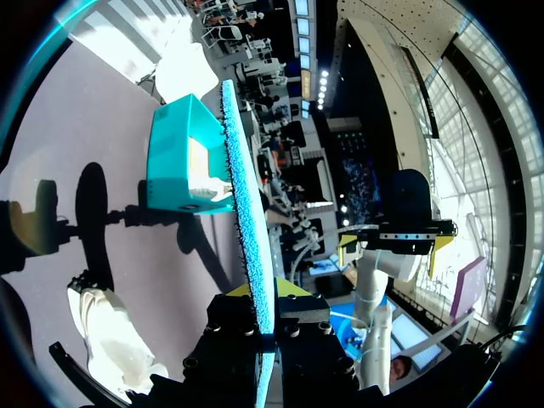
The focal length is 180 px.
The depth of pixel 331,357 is 0.046 meters.
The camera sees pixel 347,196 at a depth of 5.988 meters.
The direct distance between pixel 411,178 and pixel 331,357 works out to 0.220 meters.
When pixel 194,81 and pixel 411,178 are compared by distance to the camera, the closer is pixel 411,178.
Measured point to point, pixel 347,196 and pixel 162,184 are 6.375 meters apart.
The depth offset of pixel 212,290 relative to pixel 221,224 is -0.204 meters.
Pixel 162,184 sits 0.366 meters from the camera.
